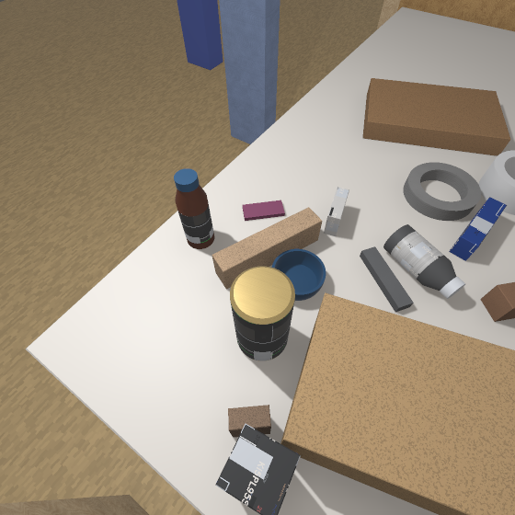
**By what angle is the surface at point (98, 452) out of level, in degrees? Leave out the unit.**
0

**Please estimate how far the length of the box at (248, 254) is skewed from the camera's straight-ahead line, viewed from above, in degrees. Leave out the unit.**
59

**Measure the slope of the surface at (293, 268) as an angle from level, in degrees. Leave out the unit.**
2

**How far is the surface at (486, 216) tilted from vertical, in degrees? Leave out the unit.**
90

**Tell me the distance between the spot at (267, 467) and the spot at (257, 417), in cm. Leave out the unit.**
9.6

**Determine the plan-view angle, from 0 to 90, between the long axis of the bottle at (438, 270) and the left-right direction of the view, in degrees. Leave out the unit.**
58

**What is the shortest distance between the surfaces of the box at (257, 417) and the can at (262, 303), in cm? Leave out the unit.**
6.0

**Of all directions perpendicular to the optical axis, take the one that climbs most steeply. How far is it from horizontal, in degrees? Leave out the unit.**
35

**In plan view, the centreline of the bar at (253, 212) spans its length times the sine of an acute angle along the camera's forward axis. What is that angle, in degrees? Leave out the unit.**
9

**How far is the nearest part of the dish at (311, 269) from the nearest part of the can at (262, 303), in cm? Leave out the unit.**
2.7

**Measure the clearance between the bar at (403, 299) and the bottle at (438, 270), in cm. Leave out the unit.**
1.0

